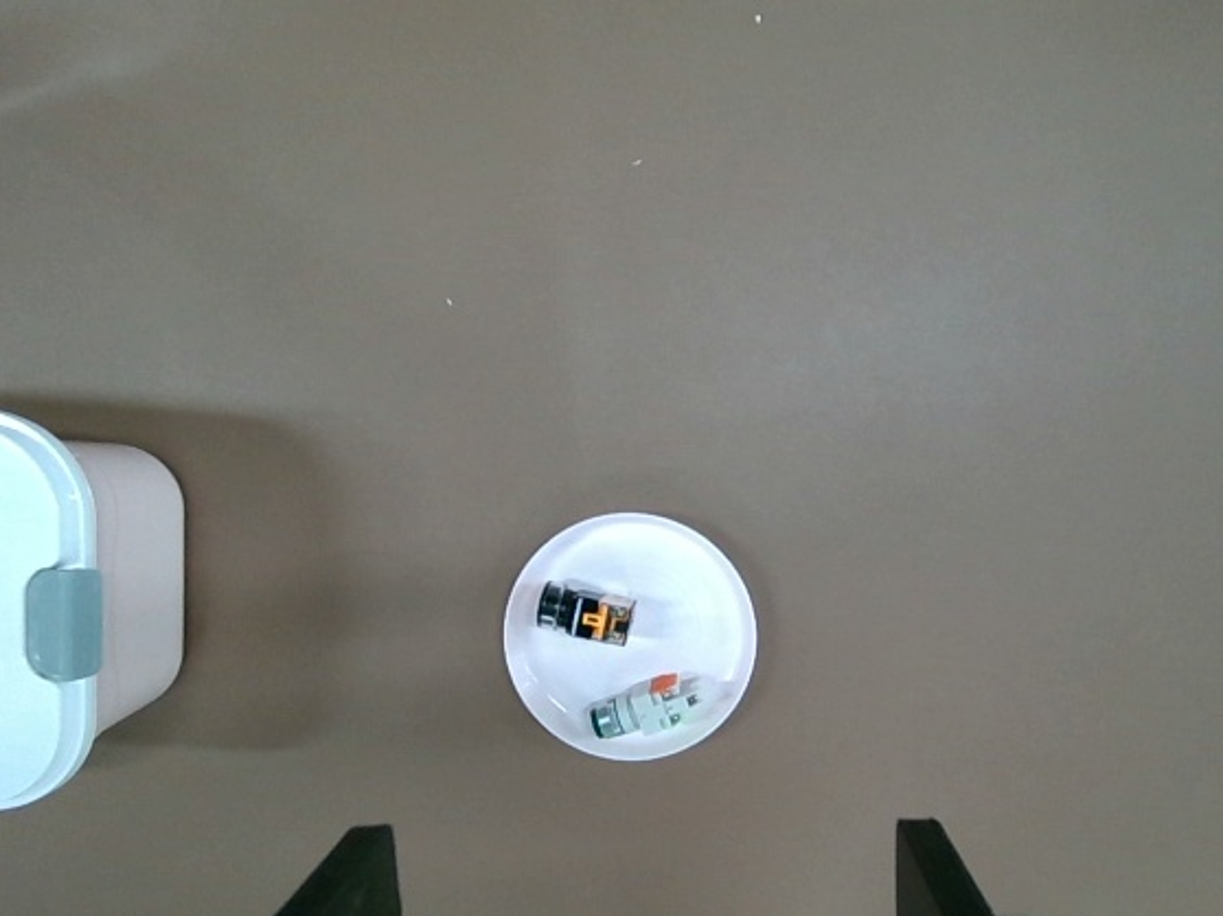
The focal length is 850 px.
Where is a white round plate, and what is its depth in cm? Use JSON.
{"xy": [693, 614], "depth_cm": 63.4}
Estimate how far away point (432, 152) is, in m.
0.608
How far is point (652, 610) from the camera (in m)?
0.635
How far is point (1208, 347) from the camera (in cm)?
60.9
